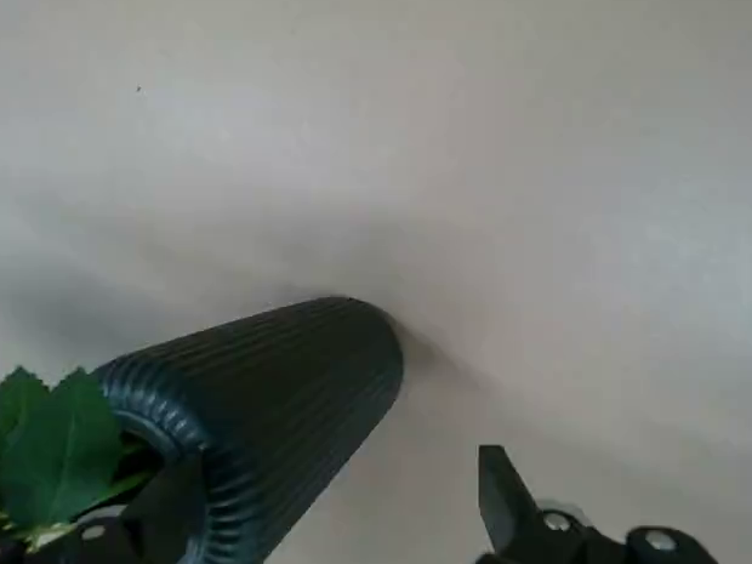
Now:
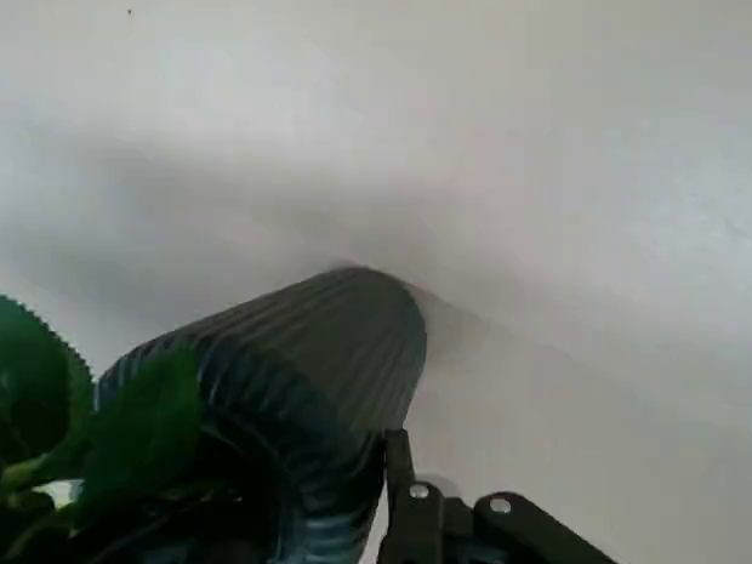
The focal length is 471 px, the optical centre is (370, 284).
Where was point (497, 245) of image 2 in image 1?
[472, 302]
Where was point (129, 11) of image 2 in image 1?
[139, 87]
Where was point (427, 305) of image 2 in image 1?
[411, 355]
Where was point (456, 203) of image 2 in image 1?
[435, 264]
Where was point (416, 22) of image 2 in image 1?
[396, 106]
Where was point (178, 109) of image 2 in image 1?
[183, 178]
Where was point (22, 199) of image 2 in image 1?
[34, 257]
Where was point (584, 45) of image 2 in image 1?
[541, 129]
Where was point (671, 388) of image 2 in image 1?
[632, 431]
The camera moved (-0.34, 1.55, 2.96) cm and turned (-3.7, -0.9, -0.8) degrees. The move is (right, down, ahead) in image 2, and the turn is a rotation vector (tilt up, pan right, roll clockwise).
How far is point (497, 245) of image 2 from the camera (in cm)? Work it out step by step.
In image 1: (472, 302)
Lens distortion: small
Corrected for the turn = (472, 302) rotated by (3.7, 0.9, 0.8) degrees = (480, 273)
Disparity in y = 273 - 245 = 28 px
Pixels from centre = 273 - 284 = -11 px
Depth = (focal length * move down - pixels from centre * move ahead) / disparity = (471 * 1.55 - (-11) * 2.96) / 28 = (730.05 - (-32.56)) / 28 = 762.61 / 28 = 27.2 cm
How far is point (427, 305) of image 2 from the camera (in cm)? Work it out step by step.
In image 1: (411, 355)
Lens distortion: small
Corrected for the turn = (411, 355) rotated by (3.7, 0.9, 0.8) degrees = (417, 325)
Disparity in y = 325 - 305 = 20 px
Pixels from centre = 325 - 284 = 41 px
Depth = (focal length * move down - pixels from centre * move ahead) / disparity = (471 * 1.55 - 41 * 2.96) / 20 = (730.05 - 121.36) / 20 = 608.69 / 20 = 30.4 cm
